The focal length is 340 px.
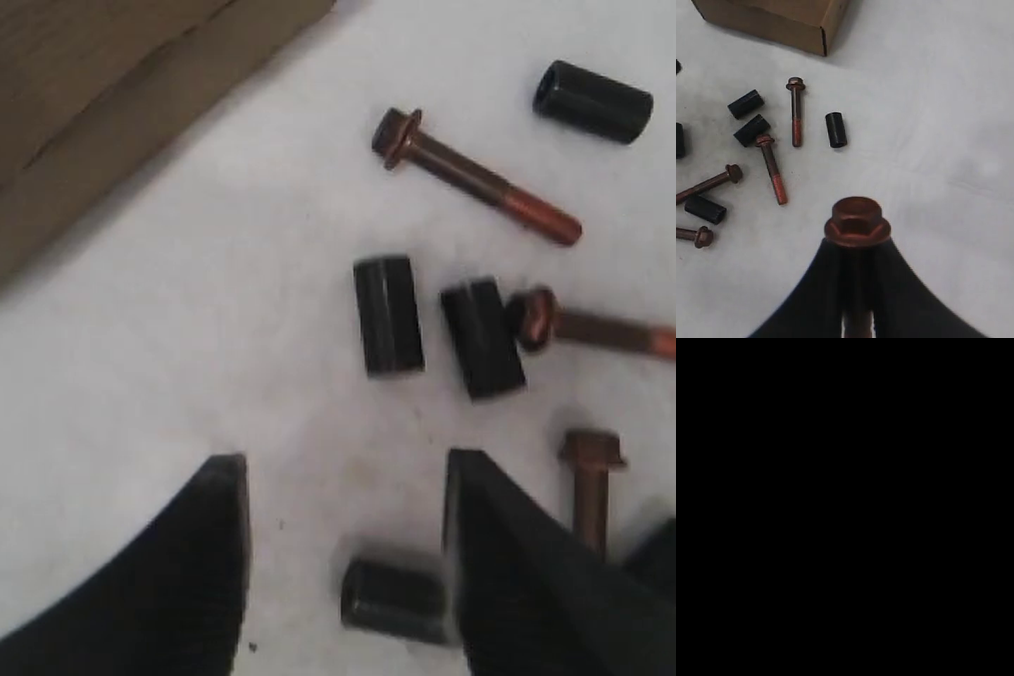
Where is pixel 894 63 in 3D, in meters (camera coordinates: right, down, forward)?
(0.055, -0.117, 0.375)

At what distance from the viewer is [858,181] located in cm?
35.0

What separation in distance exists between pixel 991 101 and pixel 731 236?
0.299 metres

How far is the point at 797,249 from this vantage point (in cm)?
33.9

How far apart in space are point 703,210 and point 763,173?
0.211ft

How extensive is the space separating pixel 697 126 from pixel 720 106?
3.1cm

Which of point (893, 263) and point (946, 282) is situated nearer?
point (893, 263)

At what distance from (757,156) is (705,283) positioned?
129 mm

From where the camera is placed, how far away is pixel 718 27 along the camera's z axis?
1.288 ft

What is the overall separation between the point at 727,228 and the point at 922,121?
0.224m

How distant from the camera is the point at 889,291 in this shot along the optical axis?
0.082 metres

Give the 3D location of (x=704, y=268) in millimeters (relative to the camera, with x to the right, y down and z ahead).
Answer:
(-133, 94, 339)

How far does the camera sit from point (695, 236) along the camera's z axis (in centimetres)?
33.1

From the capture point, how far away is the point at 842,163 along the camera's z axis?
13.97 inches

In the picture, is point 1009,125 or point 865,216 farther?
point 1009,125

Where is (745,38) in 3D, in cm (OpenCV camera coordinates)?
(-11.2, -14.6, 38.8)

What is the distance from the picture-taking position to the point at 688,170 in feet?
1.182

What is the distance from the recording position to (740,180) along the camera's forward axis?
14.00 inches

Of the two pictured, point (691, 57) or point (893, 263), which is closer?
point (893, 263)

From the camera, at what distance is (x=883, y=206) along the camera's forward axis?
34.4cm

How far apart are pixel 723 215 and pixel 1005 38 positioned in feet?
1.160

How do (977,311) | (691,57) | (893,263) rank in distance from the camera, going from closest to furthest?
(893,263) < (977,311) < (691,57)

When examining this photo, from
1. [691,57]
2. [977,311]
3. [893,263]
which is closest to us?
[893,263]
